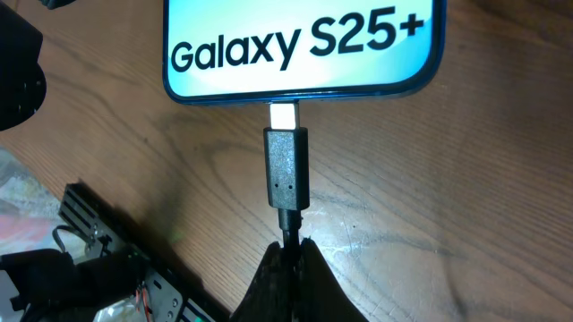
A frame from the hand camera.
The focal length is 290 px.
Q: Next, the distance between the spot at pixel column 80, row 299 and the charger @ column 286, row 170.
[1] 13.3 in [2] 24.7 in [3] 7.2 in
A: [1]
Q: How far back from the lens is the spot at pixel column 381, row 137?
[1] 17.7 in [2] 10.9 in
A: [2]
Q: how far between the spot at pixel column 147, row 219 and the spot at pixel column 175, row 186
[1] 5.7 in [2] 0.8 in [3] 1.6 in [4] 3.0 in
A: [4]
